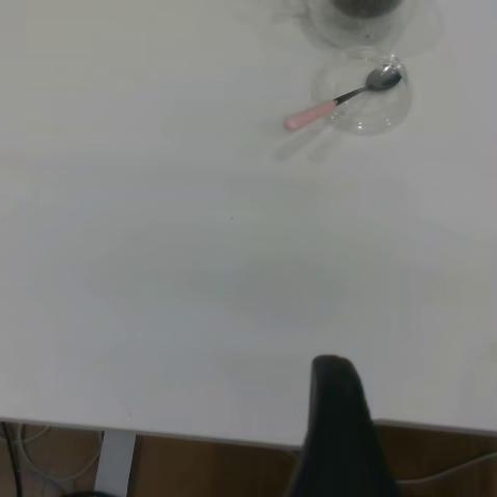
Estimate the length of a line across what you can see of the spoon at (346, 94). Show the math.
Real size: about 11.8 cm
Opposite edges: (284, 122), (399, 71)
Apparent size = sqrt((399 - 284)^2 + (122 - 71)^2) = 126 px
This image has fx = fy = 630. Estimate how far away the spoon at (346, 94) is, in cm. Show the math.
Distance = focal length * real size / apparent size = 630 * 11.8 / 126 = 59.0 cm
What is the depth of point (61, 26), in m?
0.616
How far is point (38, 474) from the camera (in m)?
1.255
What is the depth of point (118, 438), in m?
1.255
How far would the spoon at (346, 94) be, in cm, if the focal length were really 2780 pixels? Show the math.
Distance = focal length * real size / apparent size = 2780 * 11.8 / 126 = 260.3 cm
